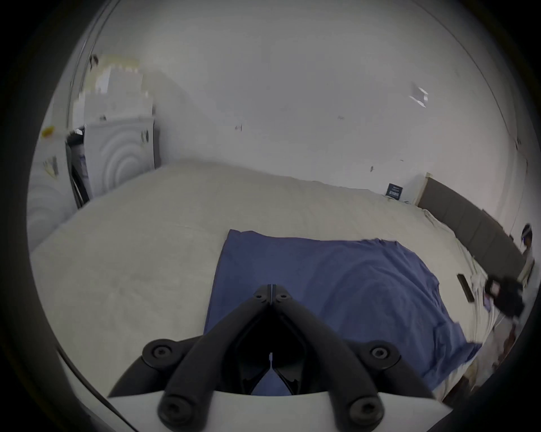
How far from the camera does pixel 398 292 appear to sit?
0.282 meters

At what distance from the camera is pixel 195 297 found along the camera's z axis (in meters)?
0.227

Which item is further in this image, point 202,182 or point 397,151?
point 397,151

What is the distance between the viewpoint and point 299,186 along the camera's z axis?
2.696ft

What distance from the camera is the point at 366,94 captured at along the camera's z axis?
0.748 m

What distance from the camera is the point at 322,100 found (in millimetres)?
810

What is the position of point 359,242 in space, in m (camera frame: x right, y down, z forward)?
(0.271, 0.078, 0.437)

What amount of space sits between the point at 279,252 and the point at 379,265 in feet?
0.916

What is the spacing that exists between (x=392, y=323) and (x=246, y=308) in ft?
1.121

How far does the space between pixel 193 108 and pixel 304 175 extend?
0.906 meters

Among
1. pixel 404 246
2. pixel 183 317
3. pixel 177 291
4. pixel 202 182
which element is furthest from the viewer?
pixel 202 182

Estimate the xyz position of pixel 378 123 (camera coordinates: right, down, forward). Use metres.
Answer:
(0.766, -0.667, 0.841)

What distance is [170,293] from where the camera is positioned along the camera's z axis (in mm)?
218

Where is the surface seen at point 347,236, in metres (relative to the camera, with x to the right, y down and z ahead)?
(0.238, 0.064, 0.462)

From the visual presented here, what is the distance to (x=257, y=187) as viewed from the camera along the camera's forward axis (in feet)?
2.256

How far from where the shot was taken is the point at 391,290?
288 mm

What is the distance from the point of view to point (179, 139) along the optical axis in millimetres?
944

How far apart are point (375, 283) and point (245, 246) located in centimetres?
32.1

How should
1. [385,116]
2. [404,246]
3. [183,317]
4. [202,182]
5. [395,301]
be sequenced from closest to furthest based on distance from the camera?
[183,317], [395,301], [404,246], [202,182], [385,116]

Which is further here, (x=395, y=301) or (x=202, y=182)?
(x=202, y=182)

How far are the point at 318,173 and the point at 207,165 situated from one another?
0.730 metres

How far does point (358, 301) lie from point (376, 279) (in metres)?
0.094

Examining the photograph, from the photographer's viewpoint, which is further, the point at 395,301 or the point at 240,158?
the point at 240,158
